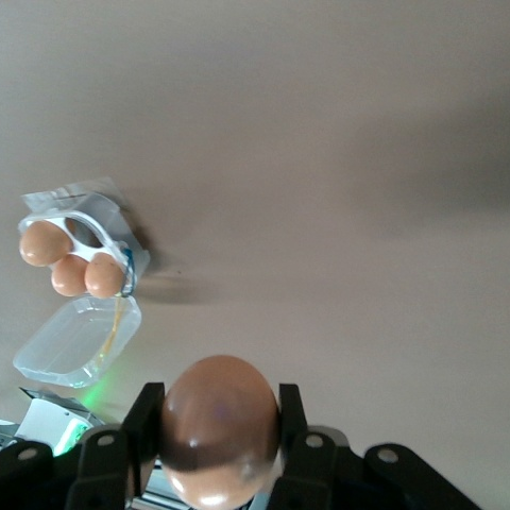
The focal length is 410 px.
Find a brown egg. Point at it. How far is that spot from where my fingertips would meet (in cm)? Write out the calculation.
Where the fingertips would meet: pixel (223, 406), depth ≈ 16.4 cm
Brown egg: pixel (46, 243), depth ≈ 37.8 cm
Ahead = object depth - fingertip depth = 37.8 - 16.4 = 21.4 cm
Right of the fingertips ≈ -17.7 cm
Down from the fingertips ≈ -7.2 cm
Total distance = √(ahead² + right² + down²) = √(21.4² + (-17.7)² + (-7.2)²) = 28.7 cm
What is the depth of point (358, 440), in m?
0.549
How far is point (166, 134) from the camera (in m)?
0.306
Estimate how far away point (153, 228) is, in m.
0.387
